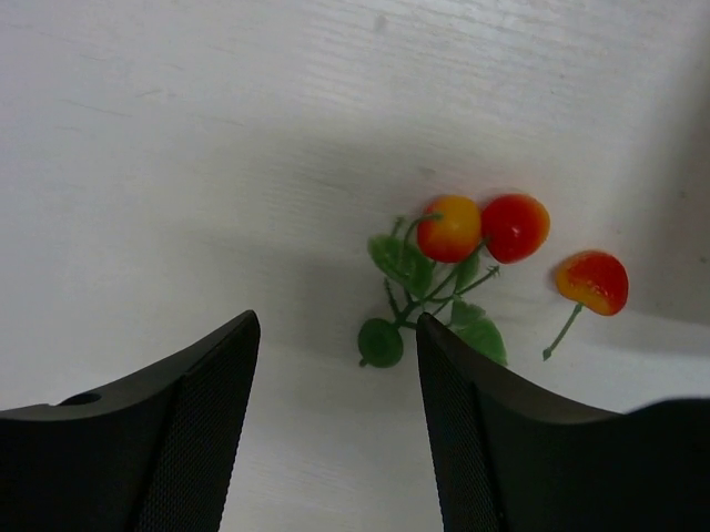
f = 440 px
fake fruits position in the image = 449,229
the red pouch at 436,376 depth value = No red pouch visible
